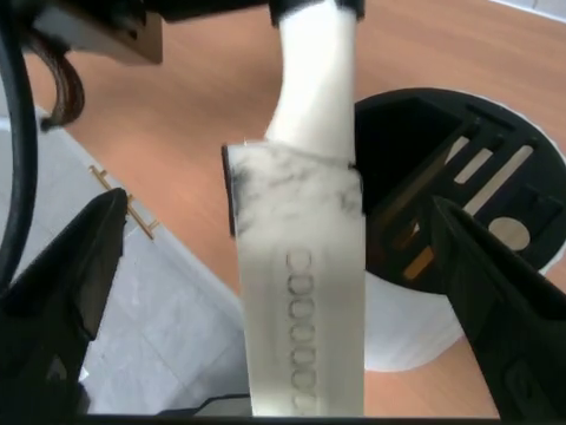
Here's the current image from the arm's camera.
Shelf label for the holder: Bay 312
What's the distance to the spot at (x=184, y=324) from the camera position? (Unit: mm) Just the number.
1246
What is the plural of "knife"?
The plural of "knife" is "knives".
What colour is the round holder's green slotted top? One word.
Black
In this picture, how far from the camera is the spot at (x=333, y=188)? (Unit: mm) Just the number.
128
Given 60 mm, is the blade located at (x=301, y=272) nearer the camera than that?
nope
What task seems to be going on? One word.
Storing
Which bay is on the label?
Bay 312
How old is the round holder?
I can't tell its age from the photo.
